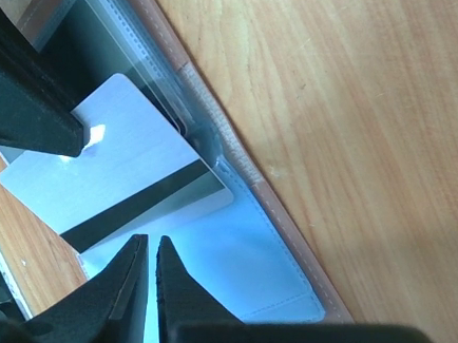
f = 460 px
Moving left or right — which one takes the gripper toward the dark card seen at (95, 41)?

left

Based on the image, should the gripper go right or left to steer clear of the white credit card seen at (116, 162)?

right

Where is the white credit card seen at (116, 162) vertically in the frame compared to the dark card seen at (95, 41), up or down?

down

